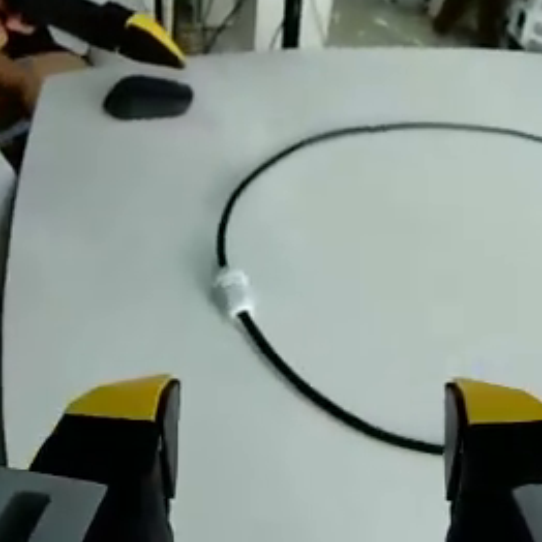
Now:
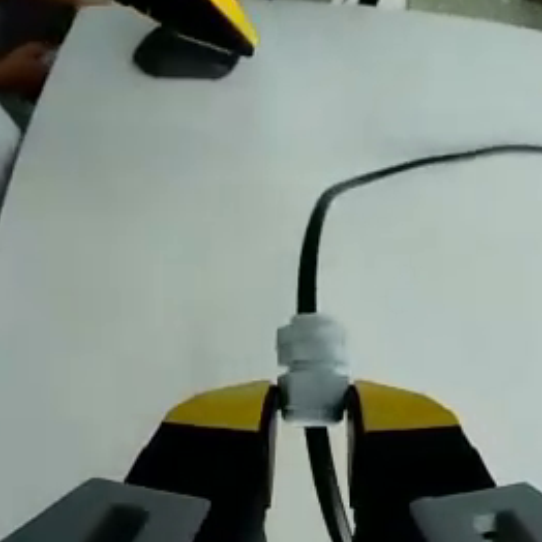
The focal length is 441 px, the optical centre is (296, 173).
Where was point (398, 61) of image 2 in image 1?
[324, 87]
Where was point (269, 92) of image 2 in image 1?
[219, 122]
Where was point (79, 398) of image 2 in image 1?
[109, 364]
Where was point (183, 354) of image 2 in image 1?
[193, 313]
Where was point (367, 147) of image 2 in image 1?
[311, 151]
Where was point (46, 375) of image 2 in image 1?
[75, 351]
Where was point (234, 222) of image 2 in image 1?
[215, 214]
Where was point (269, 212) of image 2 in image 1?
[242, 204]
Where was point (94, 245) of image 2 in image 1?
[99, 247]
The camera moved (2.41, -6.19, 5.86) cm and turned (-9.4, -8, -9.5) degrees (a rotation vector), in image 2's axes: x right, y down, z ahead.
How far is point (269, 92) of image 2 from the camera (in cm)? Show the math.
Match in image 1: (219, 122)
Lens distortion: small
Corrected for the turn = (219, 122) rotated by (9.4, 8, 9.5) degrees = (295, 41)
Disparity in y = 41 - 92 = -51 px
Pixels from centre = 41 - 173 = -132 px
Depth = (focal length * move down - pixels from centre * move ahead) / disparity = (441 * (-6.19) - (-132) * 5.86) / (-51) = (-2729.79 - (-773.52)) / (-51) = -1956.27 / (-51) = 38.4 cm
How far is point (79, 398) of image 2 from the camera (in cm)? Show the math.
Match in image 1: (109, 364)
Lens distortion: too large to triangulate
Depth by eye ≈ 18.6 cm
